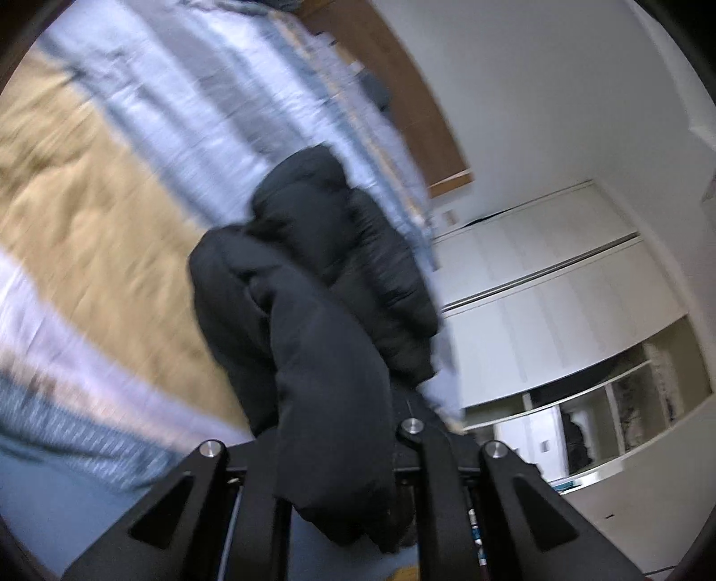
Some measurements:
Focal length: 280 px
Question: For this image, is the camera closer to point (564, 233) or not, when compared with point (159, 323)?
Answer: No

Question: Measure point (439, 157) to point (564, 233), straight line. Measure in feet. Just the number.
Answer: 4.0

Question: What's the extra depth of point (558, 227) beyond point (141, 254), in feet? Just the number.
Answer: 5.4

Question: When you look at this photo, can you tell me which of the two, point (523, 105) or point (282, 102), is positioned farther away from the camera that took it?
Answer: point (523, 105)

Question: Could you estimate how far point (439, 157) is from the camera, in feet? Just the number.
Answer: 6.2

